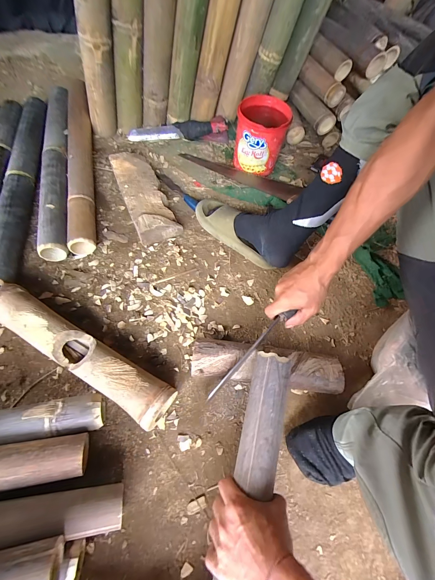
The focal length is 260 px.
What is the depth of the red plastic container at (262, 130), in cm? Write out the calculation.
Edges: (262, 94), (262, 176)
Actual size ≈ 23.3 cm
Size in the image = 176 - 94 = 82 px
Depth = focal length × actual size / size in the image = 260 × 23.3 / 82 = 73.9 cm
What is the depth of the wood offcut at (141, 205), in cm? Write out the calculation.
Edges: (126, 152), (163, 241)
Actual size ≈ 25.3 cm
Size in the image = √((163 - 126)² + (241 - 152)²) = 96 px
Depth = focal length × actual size / size in the image = 260 × 25.3 / 96 = 68.5 cm
